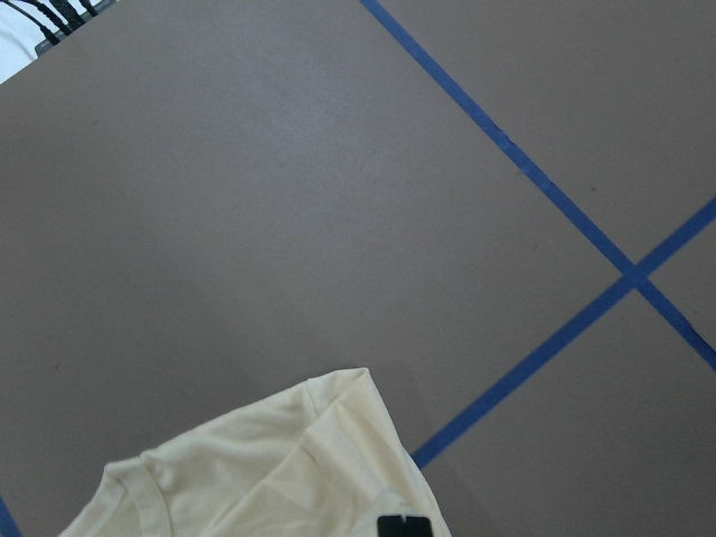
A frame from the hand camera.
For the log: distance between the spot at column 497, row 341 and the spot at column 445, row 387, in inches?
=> 1.6 inches
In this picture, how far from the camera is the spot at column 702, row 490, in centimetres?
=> 27.5 centimetres
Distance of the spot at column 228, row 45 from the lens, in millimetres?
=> 367 millimetres
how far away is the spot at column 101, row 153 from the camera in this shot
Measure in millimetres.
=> 353 millimetres
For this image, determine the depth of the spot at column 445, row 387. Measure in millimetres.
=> 298 millimetres
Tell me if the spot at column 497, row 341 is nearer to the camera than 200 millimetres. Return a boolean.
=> False
